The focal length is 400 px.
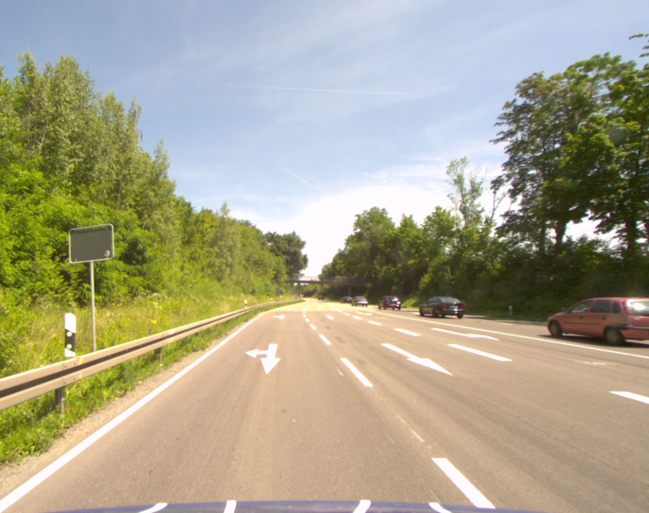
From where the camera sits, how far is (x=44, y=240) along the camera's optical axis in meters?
11.7

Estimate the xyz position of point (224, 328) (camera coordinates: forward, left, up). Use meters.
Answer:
(17.50, 4.69, -3.28)

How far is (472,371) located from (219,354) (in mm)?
6326

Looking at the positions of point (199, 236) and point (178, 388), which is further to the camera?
point (199, 236)

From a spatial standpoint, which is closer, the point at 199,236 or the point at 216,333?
the point at 216,333

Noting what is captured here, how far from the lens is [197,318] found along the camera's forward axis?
22.4 meters

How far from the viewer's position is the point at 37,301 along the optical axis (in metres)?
11.0

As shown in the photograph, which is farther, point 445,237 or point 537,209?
point 445,237

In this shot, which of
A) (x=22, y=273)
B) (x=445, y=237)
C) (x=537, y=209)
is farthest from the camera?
(x=445, y=237)

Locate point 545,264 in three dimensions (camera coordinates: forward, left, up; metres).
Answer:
(36.17, -16.42, -0.91)

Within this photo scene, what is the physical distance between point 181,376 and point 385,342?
330 inches

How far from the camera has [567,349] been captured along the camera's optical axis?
1322cm

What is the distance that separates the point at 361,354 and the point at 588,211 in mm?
23577

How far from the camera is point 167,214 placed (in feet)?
101

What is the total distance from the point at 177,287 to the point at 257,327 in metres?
8.41

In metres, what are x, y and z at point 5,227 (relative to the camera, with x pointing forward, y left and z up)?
(10.10, 9.50, 0.97)

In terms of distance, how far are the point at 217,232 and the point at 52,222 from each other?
36.6 m

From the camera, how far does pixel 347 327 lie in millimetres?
21060

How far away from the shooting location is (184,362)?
31.2ft

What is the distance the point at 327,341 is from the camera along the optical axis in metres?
14.4

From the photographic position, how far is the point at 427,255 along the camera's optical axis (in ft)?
219

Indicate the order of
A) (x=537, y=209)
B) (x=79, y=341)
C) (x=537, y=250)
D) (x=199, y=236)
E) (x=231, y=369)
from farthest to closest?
1. (x=199, y=236)
2. (x=537, y=250)
3. (x=537, y=209)
4. (x=79, y=341)
5. (x=231, y=369)

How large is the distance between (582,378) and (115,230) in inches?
741
